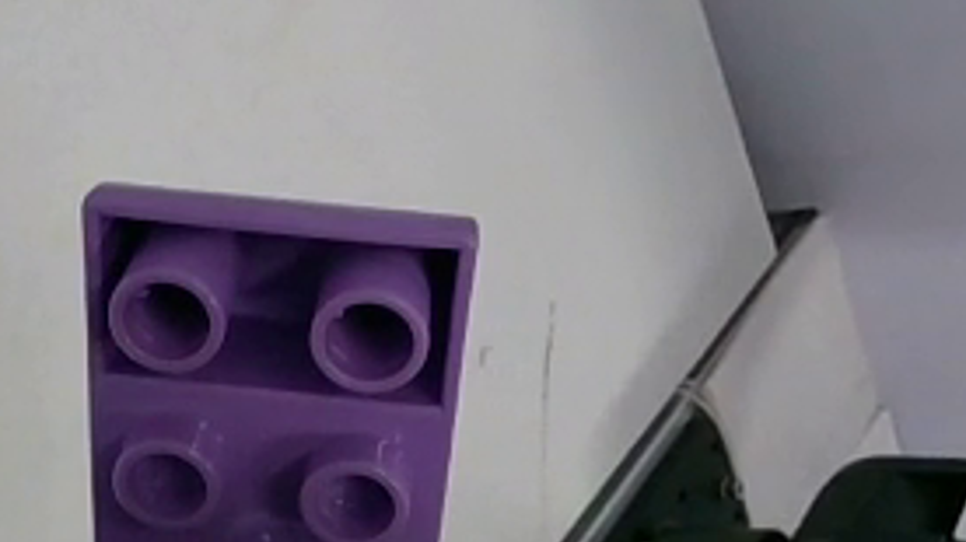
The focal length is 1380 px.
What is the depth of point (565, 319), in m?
0.58
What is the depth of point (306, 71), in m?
0.47
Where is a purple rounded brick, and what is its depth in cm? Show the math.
Pixel: (369, 326)
Edges: (369, 250), (369, 393)
Span in pixels = 393 − 250 = 143 px
True span ≈ 1.1 cm
Depth = focal length × true span / span in pixels = 1380 × 1.1 / 143 = 10.6 cm
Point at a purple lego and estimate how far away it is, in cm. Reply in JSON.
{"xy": [274, 337], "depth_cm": 11.2}
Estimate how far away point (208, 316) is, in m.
0.11
